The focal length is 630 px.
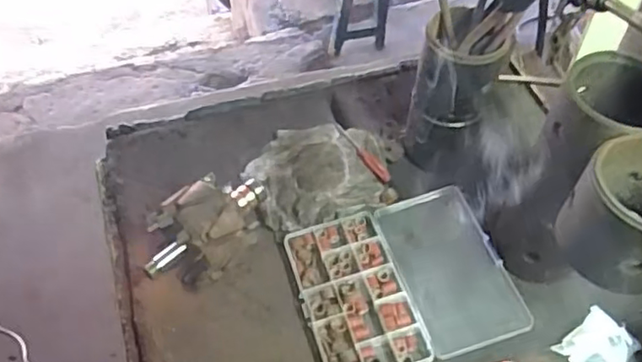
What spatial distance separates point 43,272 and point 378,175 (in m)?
1.481

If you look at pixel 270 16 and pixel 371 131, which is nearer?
pixel 371 131

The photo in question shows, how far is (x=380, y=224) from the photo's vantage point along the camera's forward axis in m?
0.689

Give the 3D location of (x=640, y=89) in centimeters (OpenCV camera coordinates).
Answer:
(25.9, -7.5, 51.3)

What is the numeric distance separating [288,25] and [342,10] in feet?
0.884

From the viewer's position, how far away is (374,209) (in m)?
0.680

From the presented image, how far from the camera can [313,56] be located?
2518mm

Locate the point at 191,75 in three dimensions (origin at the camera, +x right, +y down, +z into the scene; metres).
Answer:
(-0.502, -0.407, 2.430)

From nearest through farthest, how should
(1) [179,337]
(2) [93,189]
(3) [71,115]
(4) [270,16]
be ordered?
(1) [179,337]
(2) [93,189]
(3) [71,115]
(4) [270,16]

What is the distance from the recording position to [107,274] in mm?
1879

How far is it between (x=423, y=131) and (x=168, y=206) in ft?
0.933

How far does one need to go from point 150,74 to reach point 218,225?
195.4cm

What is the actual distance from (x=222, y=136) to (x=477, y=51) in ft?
1.009

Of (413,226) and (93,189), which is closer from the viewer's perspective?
(413,226)

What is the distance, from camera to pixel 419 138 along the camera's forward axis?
699 millimetres

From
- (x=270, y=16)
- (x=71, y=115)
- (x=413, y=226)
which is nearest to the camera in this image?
(x=413, y=226)

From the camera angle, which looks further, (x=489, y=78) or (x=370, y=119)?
(x=370, y=119)

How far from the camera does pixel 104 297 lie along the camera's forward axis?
76.00 inches

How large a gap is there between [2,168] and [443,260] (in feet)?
5.000

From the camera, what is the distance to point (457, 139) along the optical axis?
671 mm

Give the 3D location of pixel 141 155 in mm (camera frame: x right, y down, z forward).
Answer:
(-207, -29, 728)

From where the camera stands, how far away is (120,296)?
653 millimetres

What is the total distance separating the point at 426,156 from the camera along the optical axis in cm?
70.0
